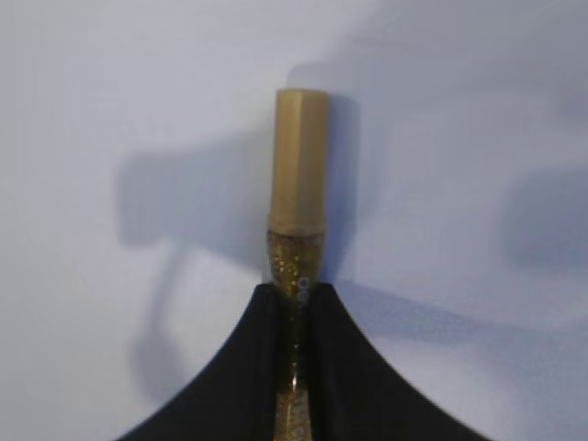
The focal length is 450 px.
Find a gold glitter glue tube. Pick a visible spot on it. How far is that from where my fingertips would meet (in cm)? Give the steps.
Where the fingertips would meet: pixel (291, 297), depth ≈ 12.1 cm
Gold glitter glue tube: pixel (297, 213), depth ≈ 10.4 cm
Forward = object depth - fingertip depth = 10.4 - 12.1 = -1.7 cm
Right of the fingertips ≈ 0.1 cm
Down from the fingertips ≈ -2.3 cm
Distance = sqrt(forward^2 + right^2 + down^2) = sqrt((-1.7)^2 + 0.1^2 + (-2.3)^2) = 2.9 cm
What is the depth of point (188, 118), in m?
0.111
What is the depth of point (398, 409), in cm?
6.7
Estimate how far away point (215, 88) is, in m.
0.108
